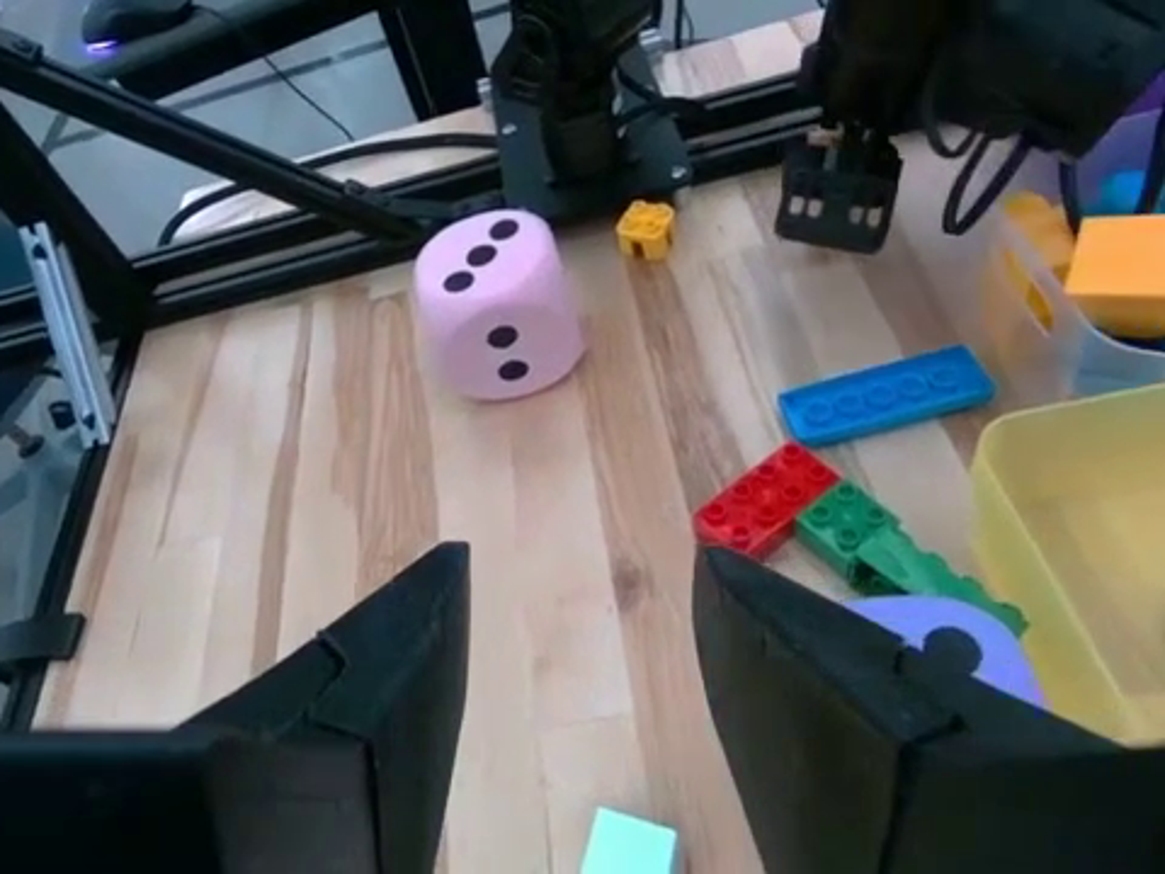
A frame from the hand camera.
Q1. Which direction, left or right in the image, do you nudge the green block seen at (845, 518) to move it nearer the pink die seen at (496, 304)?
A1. Left

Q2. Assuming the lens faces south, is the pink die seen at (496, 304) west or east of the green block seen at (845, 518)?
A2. East

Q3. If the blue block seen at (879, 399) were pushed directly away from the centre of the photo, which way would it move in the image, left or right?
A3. Right

